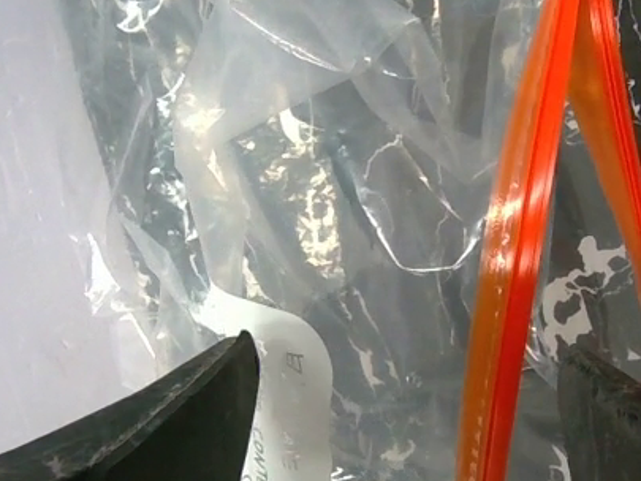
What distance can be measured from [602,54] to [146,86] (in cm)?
23.0

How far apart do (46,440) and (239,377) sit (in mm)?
44

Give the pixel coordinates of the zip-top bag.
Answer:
(309, 198)

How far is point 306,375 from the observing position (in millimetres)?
153

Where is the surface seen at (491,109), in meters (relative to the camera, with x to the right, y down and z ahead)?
(0.049, -0.037, 0.191)

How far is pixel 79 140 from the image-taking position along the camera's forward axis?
14.76 inches

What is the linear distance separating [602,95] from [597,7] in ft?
0.056

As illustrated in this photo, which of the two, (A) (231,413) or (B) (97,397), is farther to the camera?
(B) (97,397)

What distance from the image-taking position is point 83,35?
34.4 centimetres

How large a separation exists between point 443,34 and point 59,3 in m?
0.230

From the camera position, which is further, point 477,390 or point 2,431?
point 2,431

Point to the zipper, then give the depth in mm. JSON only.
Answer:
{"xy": [527, 246], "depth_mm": 119}

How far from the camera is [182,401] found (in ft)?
0.351

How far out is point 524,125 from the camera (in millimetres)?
125

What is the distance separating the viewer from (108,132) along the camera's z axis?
1.161ft

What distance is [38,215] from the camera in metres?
0.382

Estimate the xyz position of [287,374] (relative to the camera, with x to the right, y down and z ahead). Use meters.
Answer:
(-0.007, 0.030, 0.155)

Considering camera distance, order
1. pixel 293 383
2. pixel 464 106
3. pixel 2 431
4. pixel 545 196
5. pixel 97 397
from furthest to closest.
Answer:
pixel 97 397, pixel 2 431, pixel 464 106, pixel 293 383, pixel 545 196

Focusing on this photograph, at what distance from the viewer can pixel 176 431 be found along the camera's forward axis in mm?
102
